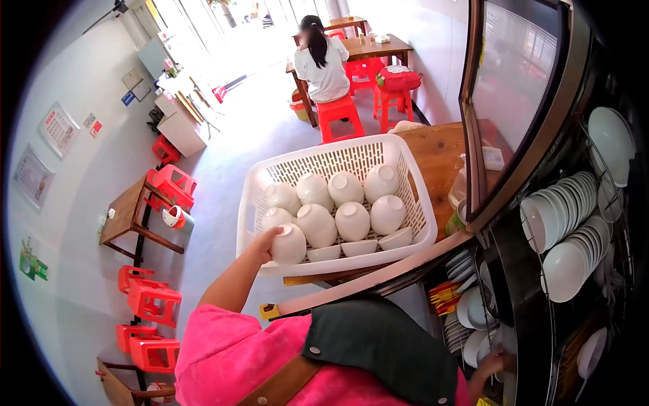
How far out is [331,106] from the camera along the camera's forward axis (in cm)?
156.5

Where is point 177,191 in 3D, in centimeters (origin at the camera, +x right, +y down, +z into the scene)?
(-173.9, -17.8, 195.1)

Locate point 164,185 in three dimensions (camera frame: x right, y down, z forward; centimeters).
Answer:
(-181.5, -23.5, 178.3)

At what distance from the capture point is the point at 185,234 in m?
1.919

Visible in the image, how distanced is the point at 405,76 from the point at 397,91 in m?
0.156

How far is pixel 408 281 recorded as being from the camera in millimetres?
1033

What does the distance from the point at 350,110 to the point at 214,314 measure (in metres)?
1.687

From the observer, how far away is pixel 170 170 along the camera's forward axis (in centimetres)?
179.4

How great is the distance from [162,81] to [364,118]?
2886 millimetres

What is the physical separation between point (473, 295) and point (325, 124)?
155.5cm

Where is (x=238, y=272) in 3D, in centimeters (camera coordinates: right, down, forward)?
(-19.0, 14.1, 40.3)

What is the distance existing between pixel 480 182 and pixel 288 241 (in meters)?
0.545

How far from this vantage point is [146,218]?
227.8 centimetres

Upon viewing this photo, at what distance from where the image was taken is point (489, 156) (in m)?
0.681

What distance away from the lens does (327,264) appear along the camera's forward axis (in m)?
0.533

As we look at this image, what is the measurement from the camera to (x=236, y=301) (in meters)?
0.380

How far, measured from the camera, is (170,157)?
2703mm
